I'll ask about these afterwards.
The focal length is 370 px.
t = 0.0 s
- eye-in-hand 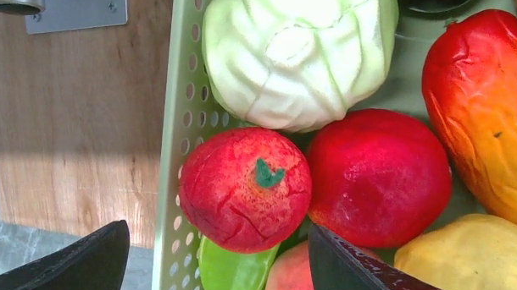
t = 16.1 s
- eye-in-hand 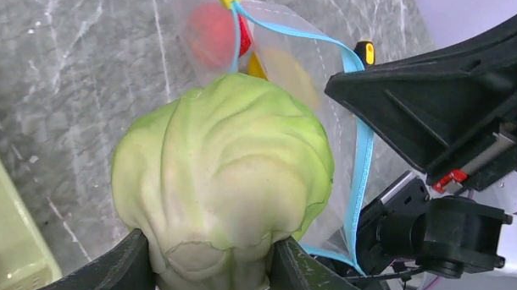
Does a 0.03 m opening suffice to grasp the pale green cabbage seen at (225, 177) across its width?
No.
